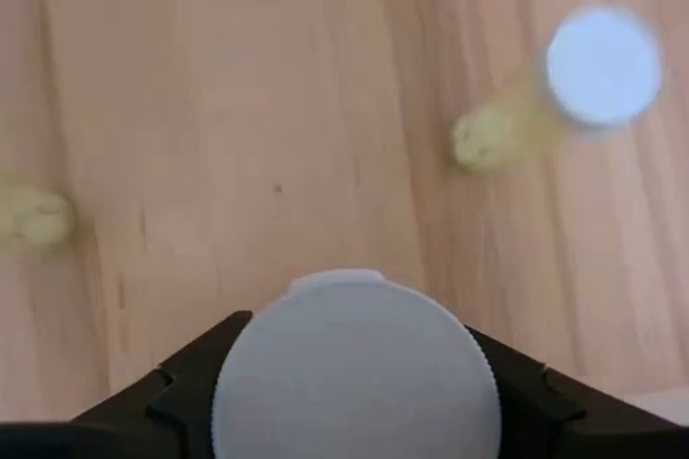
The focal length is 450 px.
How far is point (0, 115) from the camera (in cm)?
15.0
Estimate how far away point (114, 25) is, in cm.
15.3
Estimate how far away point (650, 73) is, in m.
0.098
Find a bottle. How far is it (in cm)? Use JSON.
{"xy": [584, 90], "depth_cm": 9.8}
